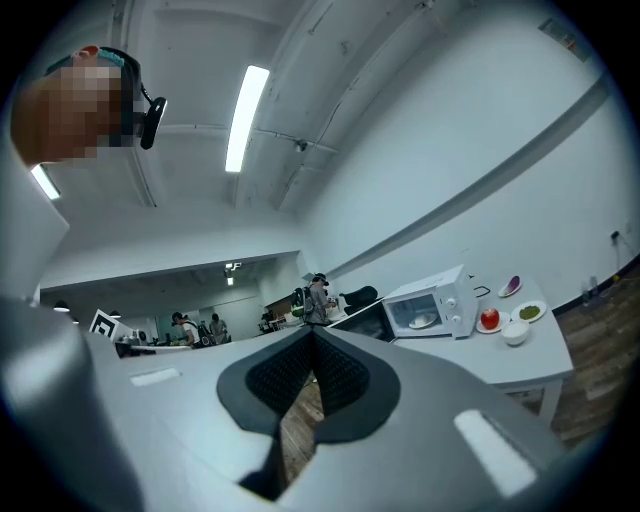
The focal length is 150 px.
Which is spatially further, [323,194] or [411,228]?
[323,194]

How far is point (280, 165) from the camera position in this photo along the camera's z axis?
2.305m

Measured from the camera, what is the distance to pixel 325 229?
2.608 metres

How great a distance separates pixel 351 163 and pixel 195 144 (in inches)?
86.38

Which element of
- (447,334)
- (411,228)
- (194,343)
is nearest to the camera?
(447,334)

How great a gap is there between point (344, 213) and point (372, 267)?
899 millimetres

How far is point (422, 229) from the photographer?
1474mm

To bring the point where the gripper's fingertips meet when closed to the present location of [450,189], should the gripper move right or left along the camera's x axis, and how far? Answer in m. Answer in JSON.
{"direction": "right", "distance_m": 1.216}

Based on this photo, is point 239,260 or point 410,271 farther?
point 239,260

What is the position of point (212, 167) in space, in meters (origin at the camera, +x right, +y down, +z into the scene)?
(-1.655, -1.331, 1.877)

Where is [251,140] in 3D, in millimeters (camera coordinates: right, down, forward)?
(-874, -1461, 1597)

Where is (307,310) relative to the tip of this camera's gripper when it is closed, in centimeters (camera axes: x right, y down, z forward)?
(-13.9, 68.6, 175.2)

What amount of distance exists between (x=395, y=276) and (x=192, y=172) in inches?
131.93

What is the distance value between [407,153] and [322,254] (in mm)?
2042

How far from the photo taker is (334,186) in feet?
7.438

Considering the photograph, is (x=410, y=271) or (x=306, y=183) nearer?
(x=410, y=271)

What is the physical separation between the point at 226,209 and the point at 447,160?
329.8 cm

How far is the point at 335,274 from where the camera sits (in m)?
2.783

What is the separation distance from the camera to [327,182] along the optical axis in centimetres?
237.2

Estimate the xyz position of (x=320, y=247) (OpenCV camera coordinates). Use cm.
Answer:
(3.0, -10.1, 280.2)

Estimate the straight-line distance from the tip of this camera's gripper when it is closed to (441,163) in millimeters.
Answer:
1757

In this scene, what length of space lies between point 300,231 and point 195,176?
222.1 centimetres

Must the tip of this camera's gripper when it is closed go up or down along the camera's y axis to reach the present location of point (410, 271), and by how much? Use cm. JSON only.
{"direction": "down", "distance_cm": 17.2}

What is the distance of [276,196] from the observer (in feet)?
9.795

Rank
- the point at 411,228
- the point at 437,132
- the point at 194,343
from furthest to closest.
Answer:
the point at 194,343, the point at 411,228, the point at 437,132

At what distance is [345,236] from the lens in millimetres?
2264

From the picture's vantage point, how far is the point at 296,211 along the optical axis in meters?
3.308
